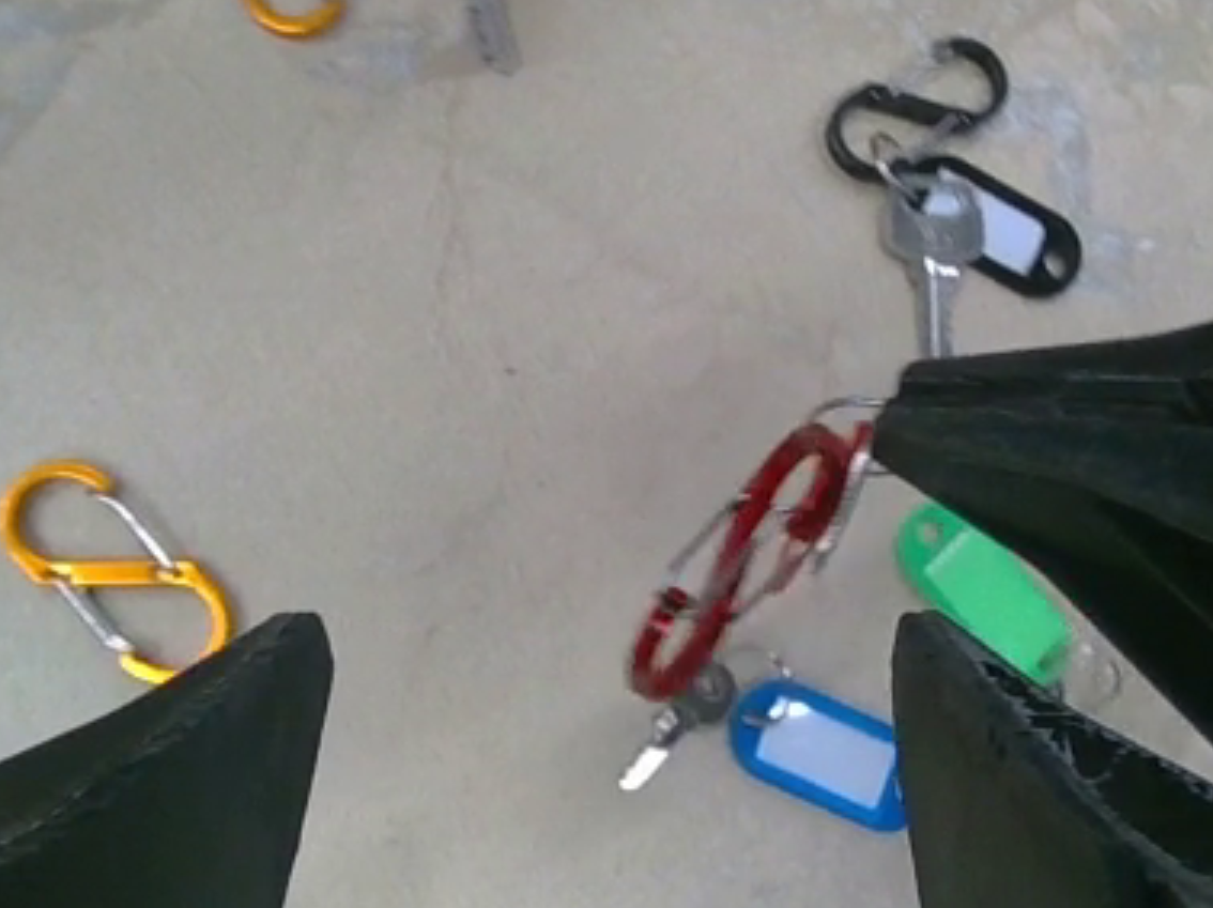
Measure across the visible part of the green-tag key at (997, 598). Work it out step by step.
Actual size ≈ 4.7 cm
Edges: (904, 531), (1067, 649)
Size in the image = √((1067 − 904)² + (649 − 531)²) = 201 px
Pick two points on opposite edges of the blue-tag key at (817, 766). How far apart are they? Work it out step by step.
Actual size ≈ 2.2 cm
Edges: (802, 801), (845, 704)
Size in the image = √((845 − 802)² + (801 − 704)²) = 106 px
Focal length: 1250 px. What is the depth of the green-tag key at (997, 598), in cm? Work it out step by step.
Depth = focal length × actual size / size in the image = 1250 × 4.7 / 201 = 29.2 cm
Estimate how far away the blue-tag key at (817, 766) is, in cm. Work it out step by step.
Depth = focal length × actual size / size in the image = 1250 × 2.2 / 106 = 25.9 cm
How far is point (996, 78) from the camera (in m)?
0.303
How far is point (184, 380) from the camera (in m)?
0.252
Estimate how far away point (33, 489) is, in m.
0.241
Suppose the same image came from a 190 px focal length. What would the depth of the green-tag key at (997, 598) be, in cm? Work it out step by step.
Depth = focal length × actual size / size in the image = 190 × 4.7 / 201 = 4.4 cm
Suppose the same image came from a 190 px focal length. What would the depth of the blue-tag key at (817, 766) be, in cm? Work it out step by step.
Depth = focal length × actual size / size in the image = 190 × 2.2 / 106 = 3.9 cm
